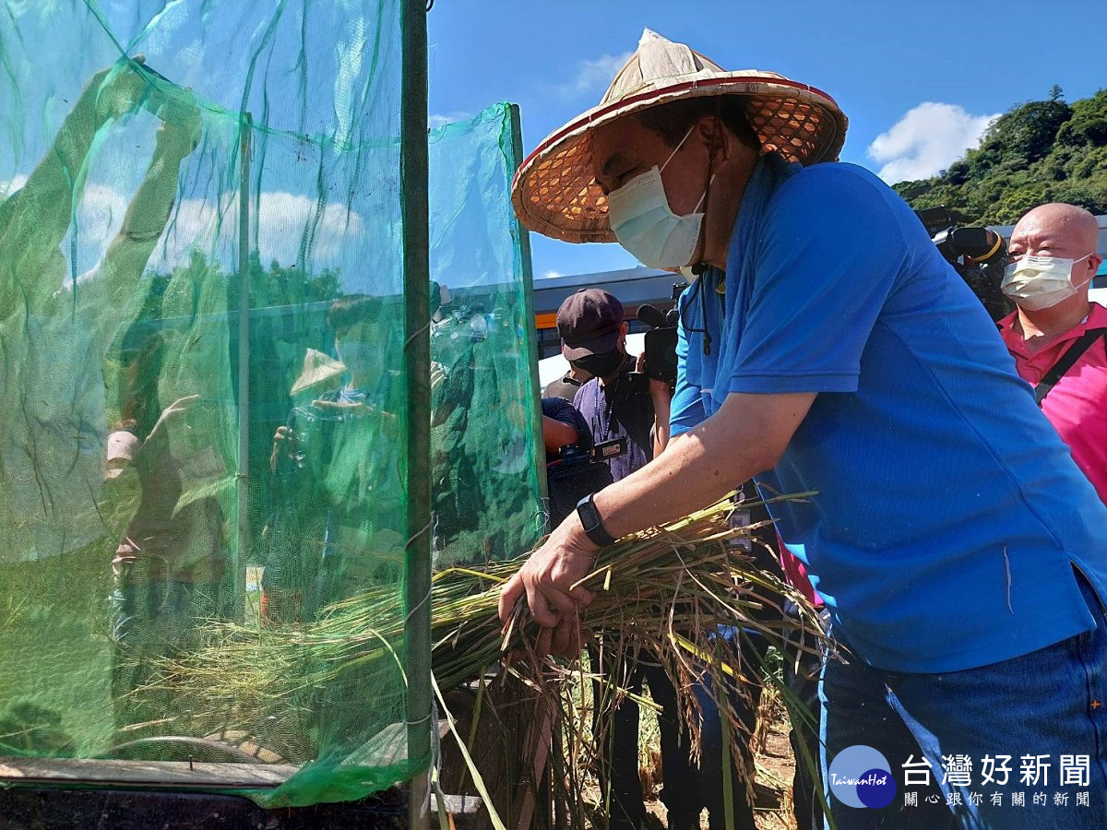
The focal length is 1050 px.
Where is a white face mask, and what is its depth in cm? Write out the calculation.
Location: (653, 220)
Endpoints: (636, 176), (673, 266)
Apparent size = √((673 - 636)² + (266 - 176)²) = 97 px
Physical size ≈ 13.5 cm
Depth = focal length · physical size / apparent size = 1050 · 13.5 / 97 = 146.1 cm
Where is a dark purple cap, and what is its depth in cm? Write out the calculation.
Location: (589, 323)
Endpoints: (566, 359), (607, 292)
Apparent size = √((607 - 566)² + (359 - 292)²) = 79 px
Physical size ≈ 17.7 cm
Depth = focal length · physical size / apparent size = 1050 · 17.7 / 79 = 235.3 cm
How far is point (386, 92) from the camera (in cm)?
117.5
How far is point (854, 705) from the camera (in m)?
1.41
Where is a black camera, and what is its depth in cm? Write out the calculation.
Location: (970, 256)
Endpoints: (932, 208), (1013, 309)
Apparent size = √((1013 - 932)² + (309 - 208)²) = 129 px
Physical size ≈ 27.1 cm
Depth = focal length · physical size / apparent size = 1050 · 27.1 / 129 = 220.6 cm
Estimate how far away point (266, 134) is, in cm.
119.8
